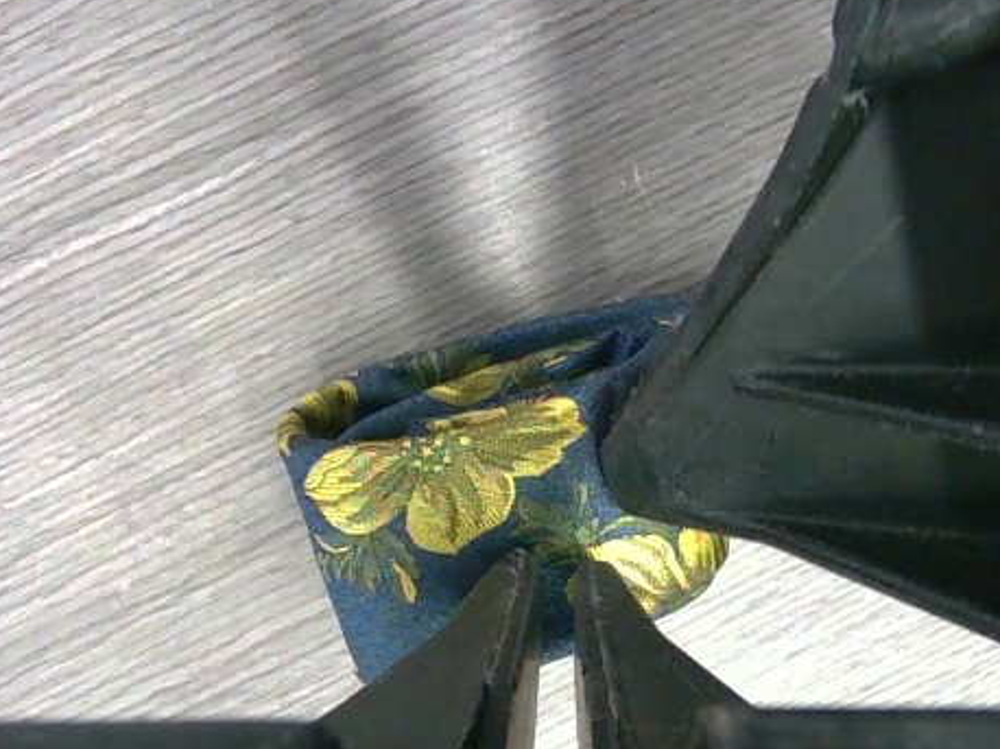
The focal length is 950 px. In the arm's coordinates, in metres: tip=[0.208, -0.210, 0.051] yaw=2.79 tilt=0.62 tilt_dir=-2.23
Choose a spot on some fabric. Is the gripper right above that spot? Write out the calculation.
Fabric: at (442, 446)
Going straight down, the gripper lands at: (512, 497)
Error right in the picture ≈ -0.016 m
Error up in the picture ≈ 0.023 m
Picture right, in the arm's axes = (cos(yaw), sin(yaw)) = (cos(2.79), sin(2.79)) = (-0.939, 0.344)
Picture up, in the arm's axes = (-sin(yaw), cos(yaw)) = (-0.344, -0.939)
Move = error right · picture right + error up · picture up = -0.016 · (-0.939, 0.344) + 0.023 · (-0.344, -0.939) = (0.007, -0.027) m
New position = tip + move = (0.208, -0.210) + (0.007, -0.027) = (0.215, -0.237) m
Length of the move = √(0.007² + (-0.027)²) = 0.028 m
Lined up (within 0.02 m)? 0.028 ≥ 0.02, so no
